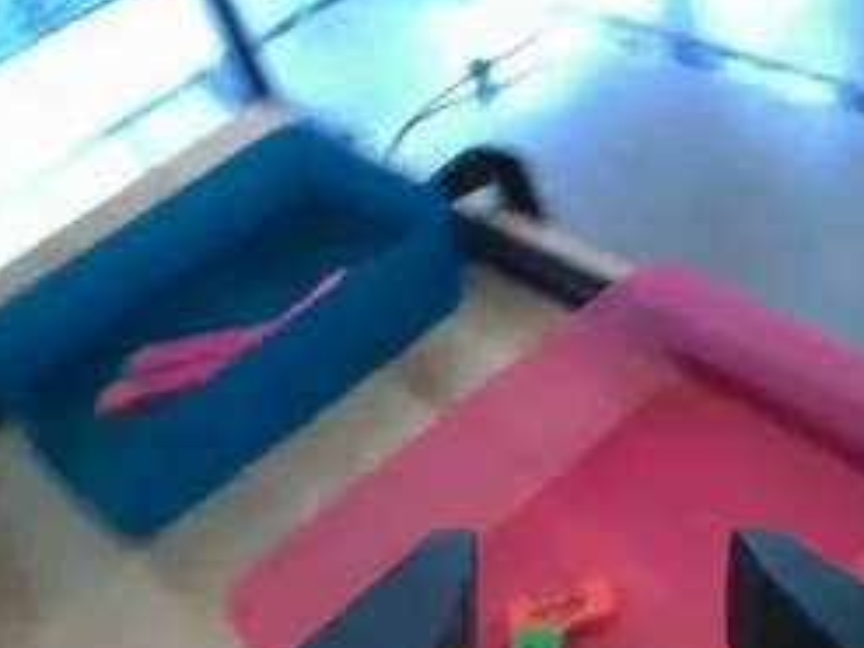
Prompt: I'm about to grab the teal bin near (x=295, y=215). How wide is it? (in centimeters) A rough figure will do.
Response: About 27cm.

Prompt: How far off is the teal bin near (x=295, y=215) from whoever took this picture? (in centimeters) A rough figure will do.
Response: About 77cm.

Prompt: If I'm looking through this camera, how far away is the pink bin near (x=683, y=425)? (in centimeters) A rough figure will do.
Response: About 55cm.

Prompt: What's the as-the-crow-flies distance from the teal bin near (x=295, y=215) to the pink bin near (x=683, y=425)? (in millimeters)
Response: About 347mm.

